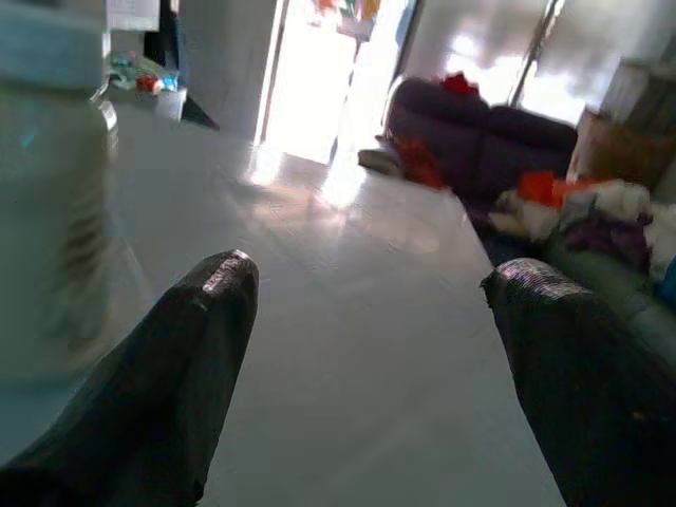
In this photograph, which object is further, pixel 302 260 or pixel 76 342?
pixel 302 260

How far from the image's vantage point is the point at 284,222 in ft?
1.354

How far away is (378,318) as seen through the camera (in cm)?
29.7

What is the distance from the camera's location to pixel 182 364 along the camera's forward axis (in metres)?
0.061

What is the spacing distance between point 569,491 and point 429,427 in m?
0.150

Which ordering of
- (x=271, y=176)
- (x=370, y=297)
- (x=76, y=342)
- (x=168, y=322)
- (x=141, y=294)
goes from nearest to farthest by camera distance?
(x=168, y=322) → (x=76, y=342) → (x=141, y=294) → (x=370, y=297) → (x=271, y=176)

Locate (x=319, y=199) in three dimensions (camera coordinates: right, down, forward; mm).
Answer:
(-20, -61, 501)

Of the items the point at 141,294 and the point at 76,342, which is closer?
the point at 76,342

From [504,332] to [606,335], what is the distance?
0.099ft

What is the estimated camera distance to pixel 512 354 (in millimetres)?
91

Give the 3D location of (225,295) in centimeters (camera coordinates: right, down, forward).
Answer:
(-2.1, 0.8, 8.1)

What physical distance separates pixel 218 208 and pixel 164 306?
345 mm

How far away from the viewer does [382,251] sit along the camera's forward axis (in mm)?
409

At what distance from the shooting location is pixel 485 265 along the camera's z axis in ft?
1.520

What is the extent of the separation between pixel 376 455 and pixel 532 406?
128 millimetres

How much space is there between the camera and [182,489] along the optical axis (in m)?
0.065

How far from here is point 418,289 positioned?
356mm

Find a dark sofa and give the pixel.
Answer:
[474, 132]
